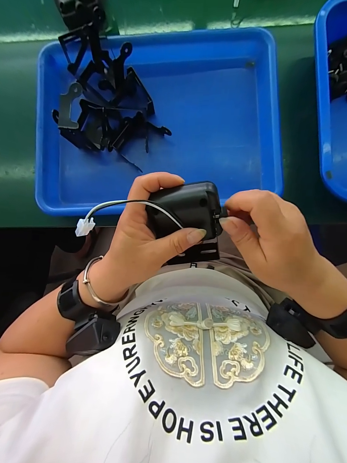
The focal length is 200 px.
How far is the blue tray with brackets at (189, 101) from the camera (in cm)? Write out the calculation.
Opposite edges: (35, 122), (280, 122)
Real span ≈ 34.0 cm
Span in the image = 280 - 35 = 245 px
Distance from the camera = focal length · real span / span in the image = 200 · 34.0 / 245 = 27.8 cm
